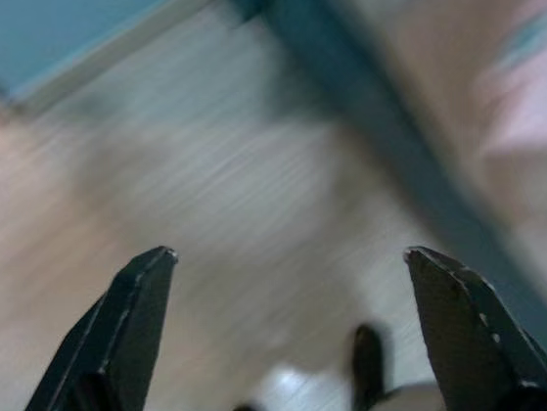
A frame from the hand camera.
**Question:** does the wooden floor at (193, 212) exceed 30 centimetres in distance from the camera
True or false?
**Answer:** True.

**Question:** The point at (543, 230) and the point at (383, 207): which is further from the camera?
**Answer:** The point at (383, 207).

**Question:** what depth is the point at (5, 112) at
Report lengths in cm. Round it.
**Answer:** 68 centimetres.

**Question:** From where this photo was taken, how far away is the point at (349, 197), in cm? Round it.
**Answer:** 81 centimetres.

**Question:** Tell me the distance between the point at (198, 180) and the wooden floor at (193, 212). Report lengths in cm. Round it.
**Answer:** 7 centimetres.

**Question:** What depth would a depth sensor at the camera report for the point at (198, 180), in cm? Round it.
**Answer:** 77 centimetres.

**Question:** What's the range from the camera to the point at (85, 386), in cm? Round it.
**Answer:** 7 centimetres.

